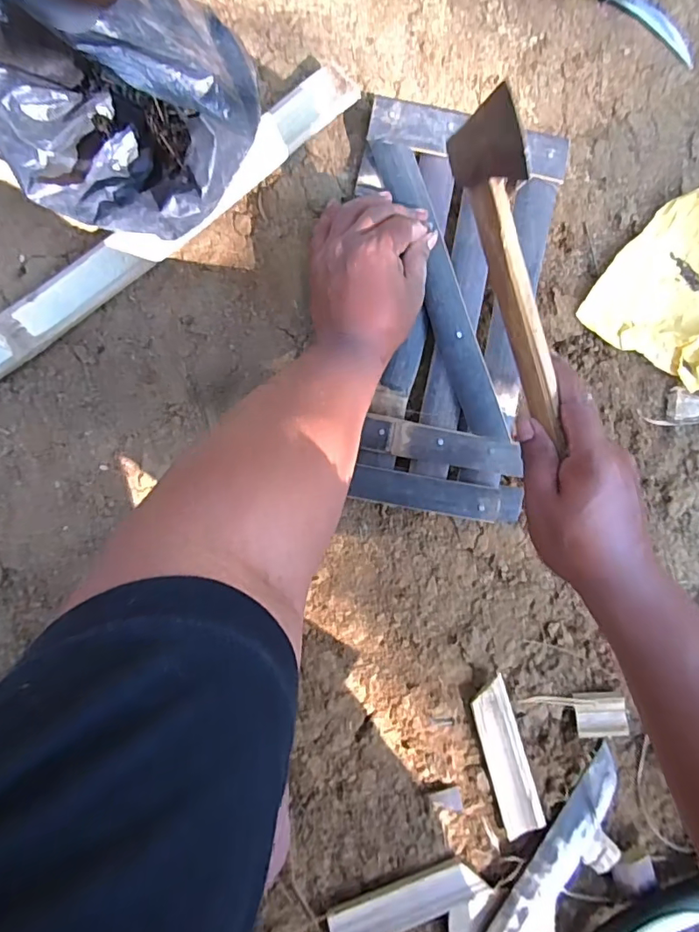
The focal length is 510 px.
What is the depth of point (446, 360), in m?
0.43
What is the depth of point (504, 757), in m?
0.46
